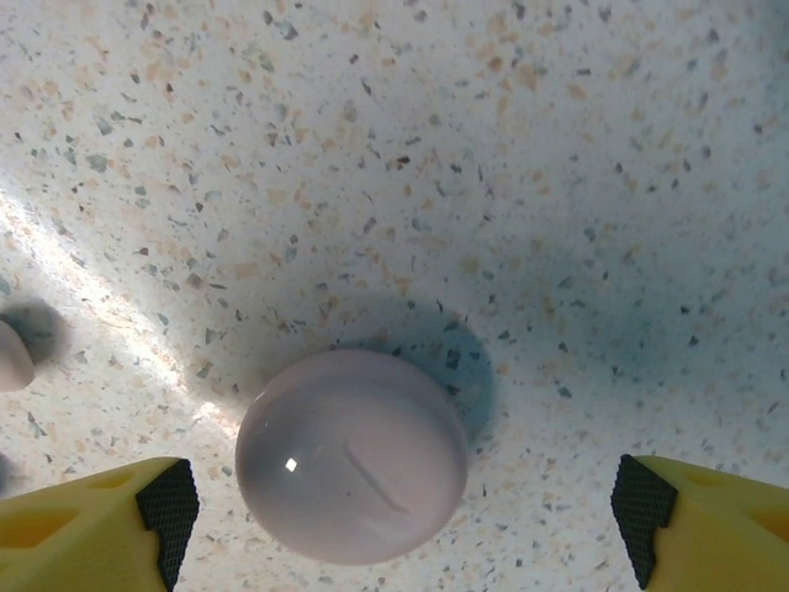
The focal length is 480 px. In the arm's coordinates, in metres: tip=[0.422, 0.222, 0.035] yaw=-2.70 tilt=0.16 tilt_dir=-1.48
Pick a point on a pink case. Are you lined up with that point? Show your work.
Pink case: at (351, 454)
Where the gripper would land: (402, 467)
Error right in the image: about -0.010 m
Error up in the image: about 0.002 m
Image right, in the arm's axes = (cos(yaw), sin(yaw)) = (cos(-2.70), sin(-2.70)) = (-0.904, -0.427)
Image up, in the arm's axes = (-sin(yaw), cos(yaw)) = (0.427, -0.904)
Move = error right * image right + error up * image up = -0.010 * (-0.904, -0.427) + 0.002 * (0.427, -0.904) = (0.010, 0.002) m
Goal = tip + move = (0.422, 0.222) + (0.010, 0.002) = (0.432, 0.224) m
Distance to move = sqrt(0.010^2 + 0.002^2) = 0.010 m
Lined up (within 0.02 m)? 0.010 < 0.02, so yes
